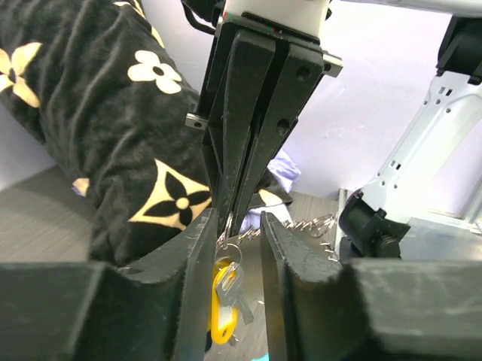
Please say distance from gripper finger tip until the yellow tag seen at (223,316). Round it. about 7 centimeters
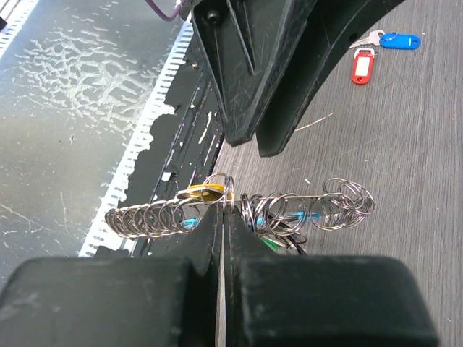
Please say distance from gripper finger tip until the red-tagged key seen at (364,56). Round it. about 34 centimeters
